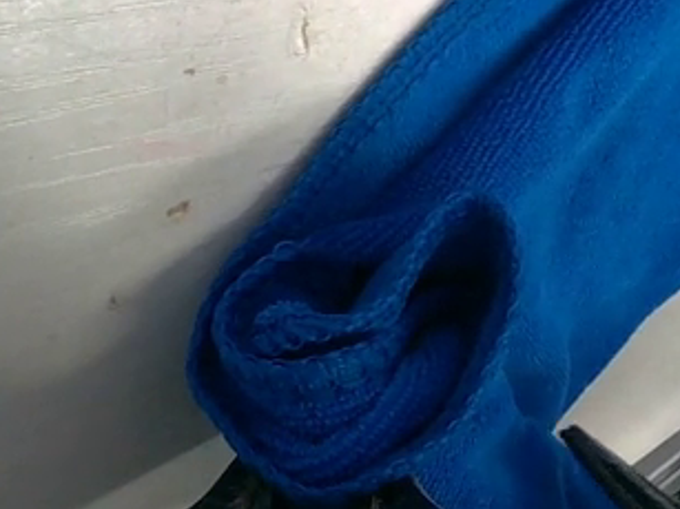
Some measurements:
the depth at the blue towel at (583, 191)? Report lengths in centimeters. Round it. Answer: 18
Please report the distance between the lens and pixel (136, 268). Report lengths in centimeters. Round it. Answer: 12
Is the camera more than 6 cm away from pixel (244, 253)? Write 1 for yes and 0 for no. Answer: 1
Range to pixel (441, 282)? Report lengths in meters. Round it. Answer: 0.14
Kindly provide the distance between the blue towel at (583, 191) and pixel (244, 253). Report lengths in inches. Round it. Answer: 3
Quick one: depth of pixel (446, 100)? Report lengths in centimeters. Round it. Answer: 14
